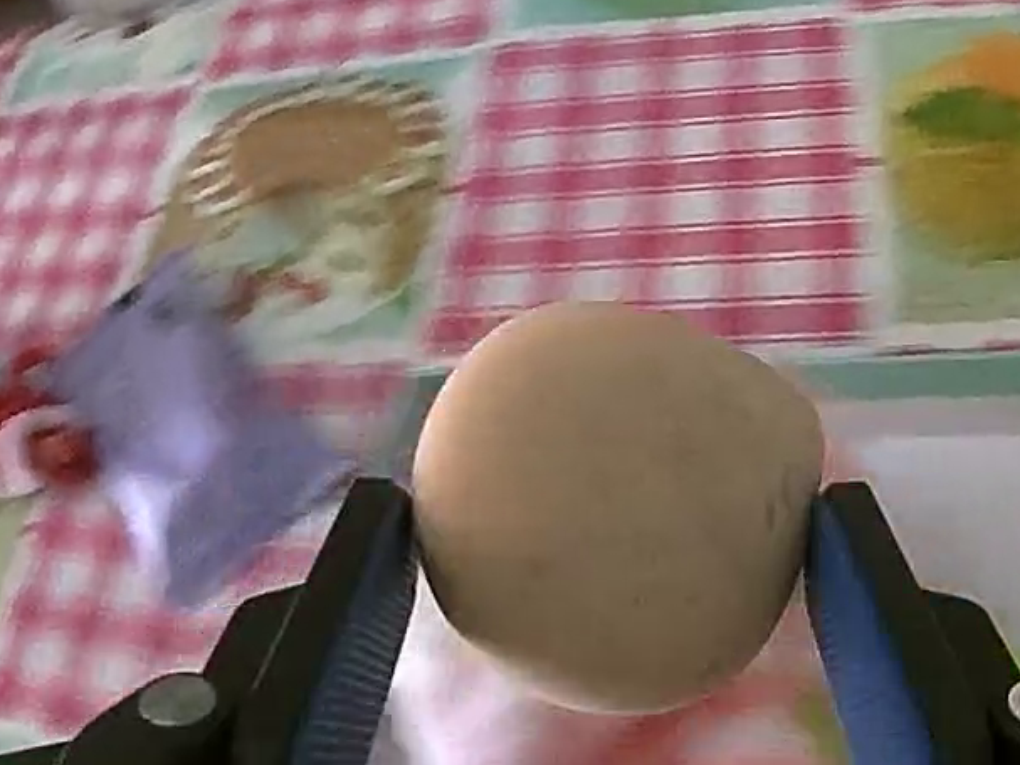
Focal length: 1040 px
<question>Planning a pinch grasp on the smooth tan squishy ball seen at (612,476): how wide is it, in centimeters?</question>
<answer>~4.6 centimeters</answer>
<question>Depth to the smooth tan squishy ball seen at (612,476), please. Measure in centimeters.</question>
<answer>~11.0 centimeters</answer>
